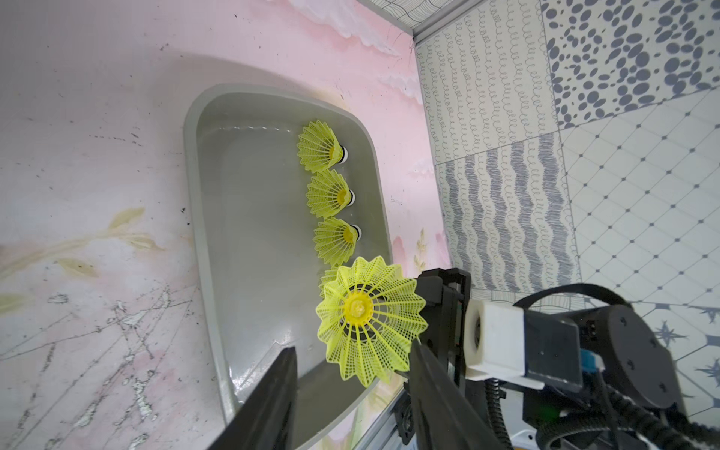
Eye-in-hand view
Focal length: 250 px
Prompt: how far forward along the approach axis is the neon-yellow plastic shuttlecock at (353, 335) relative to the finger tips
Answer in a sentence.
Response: The fingertips would come level with the neon-yellow plastic shuttlecock at (353, 335) after a forward move of 4.2 cm.

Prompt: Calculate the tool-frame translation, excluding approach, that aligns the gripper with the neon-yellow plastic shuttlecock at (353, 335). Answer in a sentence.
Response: To line the gripper up with the neon-yellow plastic shuttlecock at (353, 335) in its own frame, it should move 0.1 cm left and 3.6 cm down.

